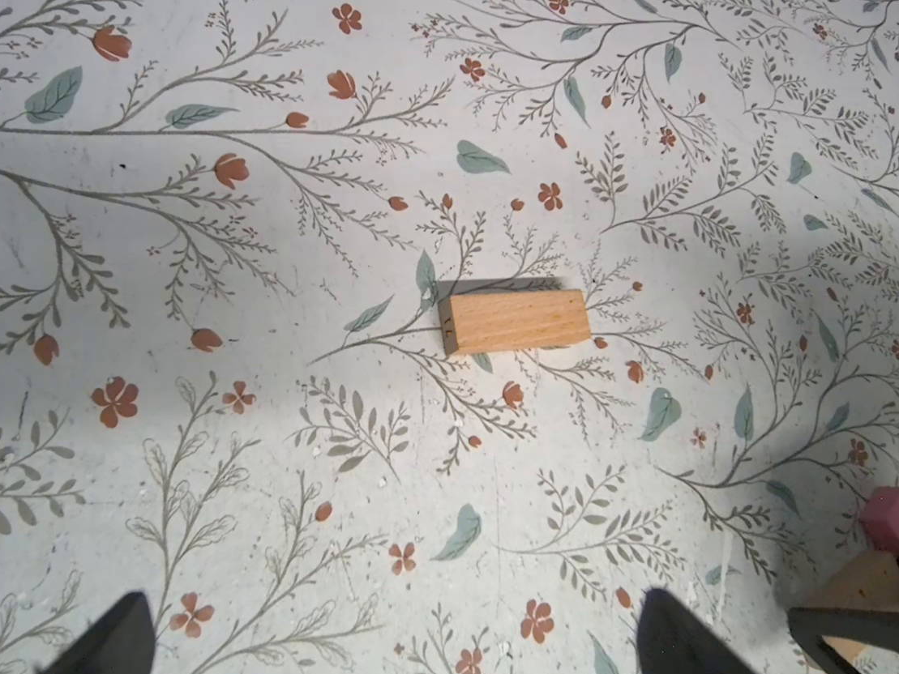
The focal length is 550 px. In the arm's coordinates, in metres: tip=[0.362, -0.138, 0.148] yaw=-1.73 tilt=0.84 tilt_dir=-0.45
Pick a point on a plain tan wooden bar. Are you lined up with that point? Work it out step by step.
Plain tan wooden bar: at (542, 318)
Spot straight below the gripper: (284, 564)
Error right in the picture ~ 0.117 m
Error up in the picture ~ 0.101 m
Picture right, in the arm's axes = (cos(yaw), sin(yaw)) = (cos(-1.73), sin(-1.73)) = (-0.159, -0.987)
Picture up, in the arm's axes = (-sin(yaw), cos(yaw)) = (0.987, -0.159)
Move = error right * picture right + error up * picture up = 0.117 * (-0.159, -0.987) + 0.101 * (0.987, -0.159) = (0.081, -0.132) m
Target = tip + move = (0.362, -0.138) + (0.081, -0.132) = (0.443, -0.270) m
Length of the move = sqrt(0.081**2 + (-0.132)**2) = 0.155 m
Lined up (within 0.02 m)? 0.155 >= 0.02, so no
